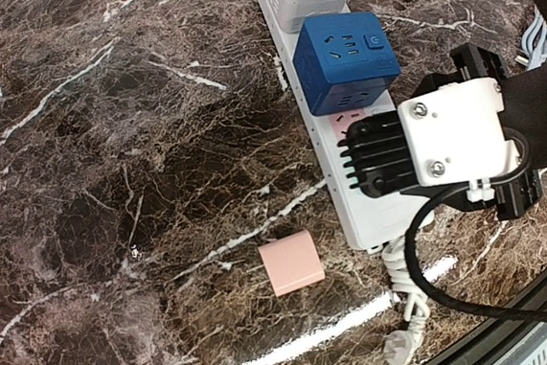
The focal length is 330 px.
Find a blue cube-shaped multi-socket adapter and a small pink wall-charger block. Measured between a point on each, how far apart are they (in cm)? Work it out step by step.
Blue cube-shaped multi-socket adapter: at (346, 46), depth ≈ 20.7 cm
Small pink wall-charger block: at (290, 262), depth ≈ 25.1 cm
Difference across the image ≈ 15.9 cm
Depth difference = 25.1 − 20.7 = 4.4 cm
Total distance = √(difference across the image² + depth difference²) = √(15.9² + 4.4²) = 16.5 cm
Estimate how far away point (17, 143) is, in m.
0.24
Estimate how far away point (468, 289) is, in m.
0.31
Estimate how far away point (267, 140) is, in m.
0.28
